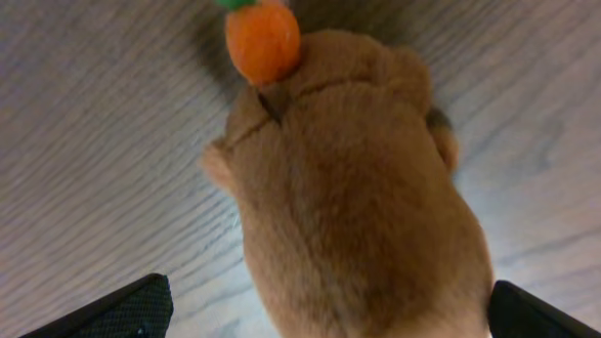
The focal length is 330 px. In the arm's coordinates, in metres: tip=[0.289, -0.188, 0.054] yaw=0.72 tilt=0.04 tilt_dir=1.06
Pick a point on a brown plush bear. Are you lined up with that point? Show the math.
Brown plush bear: pixel (331, 159)
Where the gripper would land: (323, 305)
Gap right in the picture: about 0.002 m
Gap up in the picture: about 0.041 m
Picture right, in the arm's axes = (cos(yaw), sin(yaw)) = (cos(0.72), sin(0.72)) = (0.752, 0.659)
Picture up, in the arm's axes = (-sin(yaw), cos(yaw)) = (-0.659, 0.752)
Move = gap right * picture right + gap up * picture up = 0.002 * (0.752, 0.659) + 0.041 * (-0.659, 0.752) = (-0.026, 0.032) m
Goal = tip + move = (0.289, -0.188) + (-0.026, 0.032) = (0.263, -0.156) m
Length of the move = sqrt((-0.026)^2 + 0.032^2) = 0.041 m
Lined up (within 0.02 m)? 0.041 >= 0.02, so no
